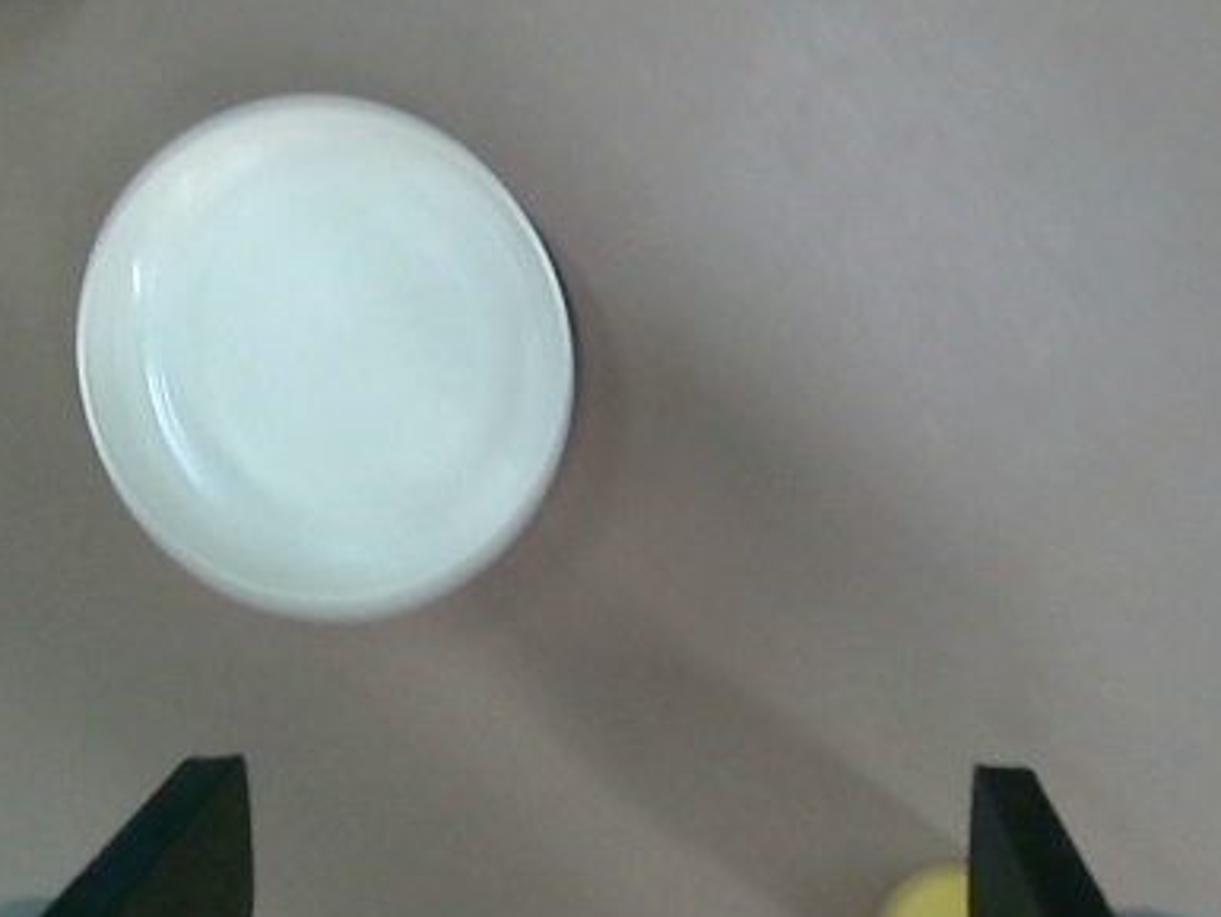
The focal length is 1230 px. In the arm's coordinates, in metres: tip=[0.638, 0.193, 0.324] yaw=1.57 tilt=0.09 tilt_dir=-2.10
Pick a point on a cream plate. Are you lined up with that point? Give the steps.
Cream plate: pixel (325, 350)
Going straight down, the gripper lands at: (735, 441)
Offset right in the picture ~ -0.165 m
Offset up in the picture ~ 0.038 m
Picture right, in the arm's axes = (cos(yaw), sin(yaw)) = (cos(1.57), sin(1.57)) = (0.001, 1.000)
Picture up, in the arm's axes = (-sin(yaw), cos(yaw)) = (-1.000, 0.001)
Move = offset right * picture right + offset up * picture up = -0.165 * (0.001, 1.000) + 0.038 * (-1.000, 0.001) = (-0.038, -0.165) m
Goal = tip + move = (0.638, 0.193) + (-0.038, -0.165) = (0.600, 0.028) m
Distance to move = sqrt((-0.038)**2 + (-0.165)**2) = 0.169 m
Lined up (within 0.02 m)? 0.169 >= 0.02, so no
